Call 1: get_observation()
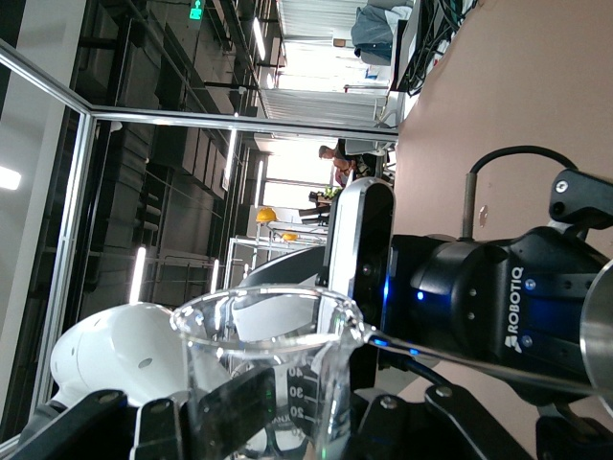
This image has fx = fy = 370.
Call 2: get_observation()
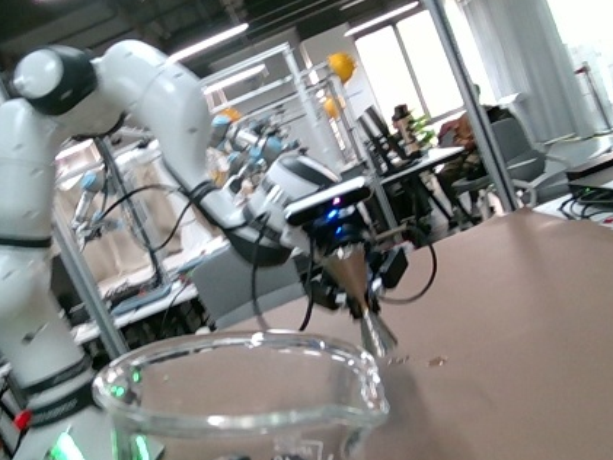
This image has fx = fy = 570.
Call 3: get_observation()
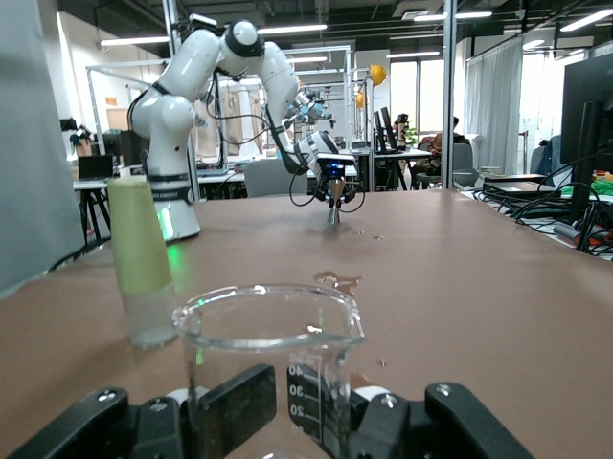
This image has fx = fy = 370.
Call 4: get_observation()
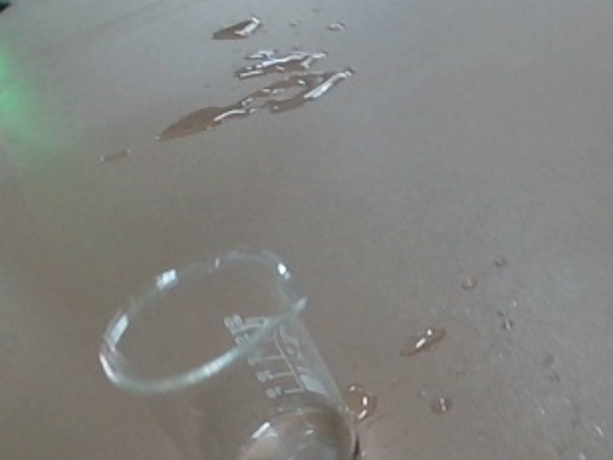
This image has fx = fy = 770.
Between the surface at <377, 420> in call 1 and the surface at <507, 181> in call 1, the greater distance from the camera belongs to the surface at <507, 181> in call 1.
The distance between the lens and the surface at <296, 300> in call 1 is 5.1 inches.
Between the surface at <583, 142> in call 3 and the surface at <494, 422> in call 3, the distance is 47.1 inches.
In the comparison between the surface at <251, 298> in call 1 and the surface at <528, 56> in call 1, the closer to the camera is the surface at <251, 298> in call 1.
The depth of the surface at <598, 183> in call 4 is 10.9 inches.
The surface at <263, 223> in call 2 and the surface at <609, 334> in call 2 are 18.0 inches apart.
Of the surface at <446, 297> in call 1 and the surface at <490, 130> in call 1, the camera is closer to the surface at <446, 297> in call 1.
